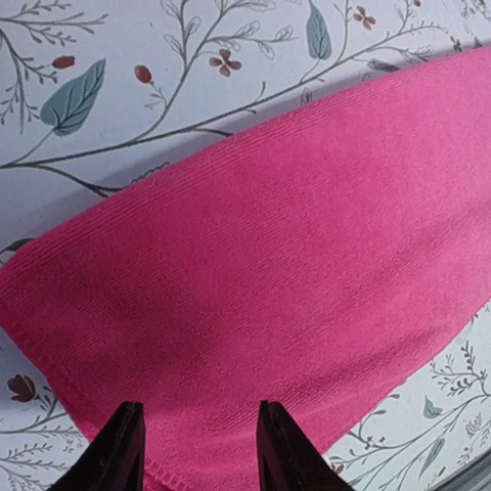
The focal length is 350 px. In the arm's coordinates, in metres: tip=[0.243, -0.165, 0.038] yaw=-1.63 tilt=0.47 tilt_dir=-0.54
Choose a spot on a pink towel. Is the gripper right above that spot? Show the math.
Pink towel: at (300, 263)
Where the gripper would land: (182, 375)
Error right in the picture ≈ 0.047 m
Error up in the picture ≈ 0.042 m
Picture right, in the arm's axes = (cos(yaw), sin(yaw)) = (cos(-1.63), sin(-1.63)) = (-0.059, -0.998)
Picture up, in the arm's axes = (-sin(yaw), cos(yaw)) = (0.998, -0.059)
Move = error right × picture right + error up × picture up = 0.047 × (-0.059, -0.998) + 0.042 × (0.998, -0.059) = (0.039, -0.049) m
Target = tip + move = (0.243, -0.165) + (0.039, -0.049) = (0.282, -0.214) m
Distance to move = √(0.039² + (-0.049)²) = 0.063 m
Lined up (within 0.02 m)? 0.063 ≥ 0.02, so no
